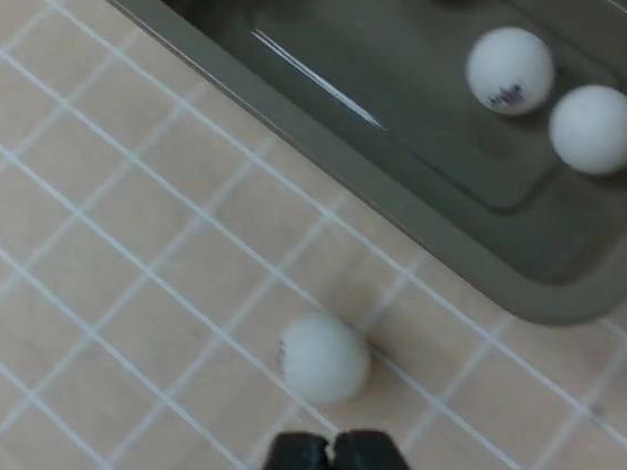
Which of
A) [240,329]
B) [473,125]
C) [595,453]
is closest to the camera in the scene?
[595,453]

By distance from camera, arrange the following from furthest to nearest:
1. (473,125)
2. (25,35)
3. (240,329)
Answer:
(25,35)
(473,125)
(240,329)

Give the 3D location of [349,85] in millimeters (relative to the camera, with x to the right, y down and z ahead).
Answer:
(18, -76, 516)

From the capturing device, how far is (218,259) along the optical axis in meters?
0.485

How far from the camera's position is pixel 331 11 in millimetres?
534

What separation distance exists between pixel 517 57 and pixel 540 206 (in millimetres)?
71

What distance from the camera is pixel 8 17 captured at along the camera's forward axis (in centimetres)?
54.5

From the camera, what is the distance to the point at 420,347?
0.463m

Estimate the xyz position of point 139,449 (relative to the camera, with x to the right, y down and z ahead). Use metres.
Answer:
(-0.078, 0.096, 0.451)

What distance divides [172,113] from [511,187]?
17.3 centimetres

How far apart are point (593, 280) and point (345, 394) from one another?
0.382ft

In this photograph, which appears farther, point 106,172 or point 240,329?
point 106,172

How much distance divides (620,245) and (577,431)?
0.102 meters

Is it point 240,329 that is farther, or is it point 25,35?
point 25,35

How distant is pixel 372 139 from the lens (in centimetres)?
50.5

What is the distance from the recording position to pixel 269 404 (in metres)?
0.456

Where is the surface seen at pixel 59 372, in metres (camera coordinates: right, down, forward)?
(-0.117, 0.063, 0.467)

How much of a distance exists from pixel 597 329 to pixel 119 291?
22.2 cm

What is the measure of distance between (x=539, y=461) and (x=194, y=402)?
15.4cm

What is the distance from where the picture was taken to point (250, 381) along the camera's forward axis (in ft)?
1.511

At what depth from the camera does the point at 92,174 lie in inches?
19.92

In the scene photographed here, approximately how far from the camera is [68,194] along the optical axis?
19.79 inches

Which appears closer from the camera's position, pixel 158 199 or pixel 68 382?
pixel 68 382
